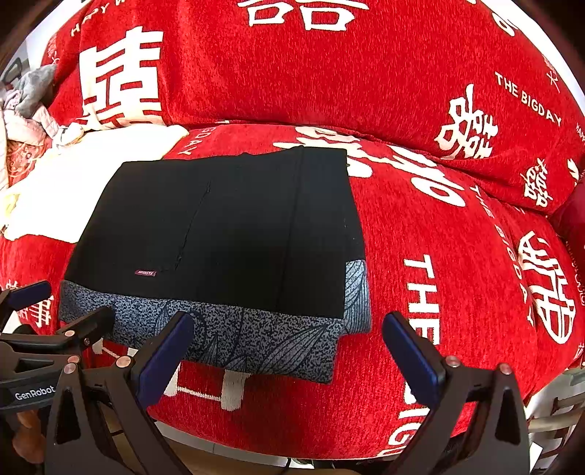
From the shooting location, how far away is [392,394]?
0.519 feet

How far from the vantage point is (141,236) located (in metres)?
0.165

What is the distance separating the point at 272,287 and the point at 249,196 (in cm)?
7.9

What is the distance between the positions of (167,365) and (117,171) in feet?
0.847

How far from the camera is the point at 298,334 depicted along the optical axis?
0.125 metres

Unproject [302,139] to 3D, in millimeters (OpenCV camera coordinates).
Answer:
(28, -202, 386)

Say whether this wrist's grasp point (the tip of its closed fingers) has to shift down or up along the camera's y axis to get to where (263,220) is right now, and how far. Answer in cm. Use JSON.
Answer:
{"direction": "up", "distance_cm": 5.7}

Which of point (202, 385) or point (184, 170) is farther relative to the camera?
point (184, 170)

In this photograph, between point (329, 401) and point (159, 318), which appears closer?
point (159, 318)

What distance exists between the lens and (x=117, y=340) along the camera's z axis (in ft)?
0.385

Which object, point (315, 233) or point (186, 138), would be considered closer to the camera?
point (315, 233)

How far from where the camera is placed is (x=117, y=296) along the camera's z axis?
0.129 metres

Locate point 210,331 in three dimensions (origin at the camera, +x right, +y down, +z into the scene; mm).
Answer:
(-48, 52, 128)

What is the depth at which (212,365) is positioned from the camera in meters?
0.125

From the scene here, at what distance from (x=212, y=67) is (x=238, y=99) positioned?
0.095 meters

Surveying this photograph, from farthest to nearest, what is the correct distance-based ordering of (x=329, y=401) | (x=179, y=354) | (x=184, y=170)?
(x=184, y=170)
(x=329, y=401)
(x=179, y=354)

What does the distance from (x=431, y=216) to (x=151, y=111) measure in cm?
62.9

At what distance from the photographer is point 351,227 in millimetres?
169

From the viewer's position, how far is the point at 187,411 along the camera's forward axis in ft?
0.495

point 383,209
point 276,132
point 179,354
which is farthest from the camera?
point 276,132

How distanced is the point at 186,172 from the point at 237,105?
0.952ft

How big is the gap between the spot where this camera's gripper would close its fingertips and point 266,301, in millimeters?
16

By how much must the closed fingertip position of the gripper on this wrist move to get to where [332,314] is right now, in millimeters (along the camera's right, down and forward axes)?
(26, 4, 0)

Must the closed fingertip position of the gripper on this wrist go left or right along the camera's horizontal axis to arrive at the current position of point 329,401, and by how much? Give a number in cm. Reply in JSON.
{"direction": "right", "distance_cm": 3.5}

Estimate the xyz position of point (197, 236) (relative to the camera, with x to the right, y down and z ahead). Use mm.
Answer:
(-69, -9, 164)

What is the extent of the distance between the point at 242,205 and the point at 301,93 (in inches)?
12.56

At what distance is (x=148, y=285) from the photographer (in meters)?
0.140
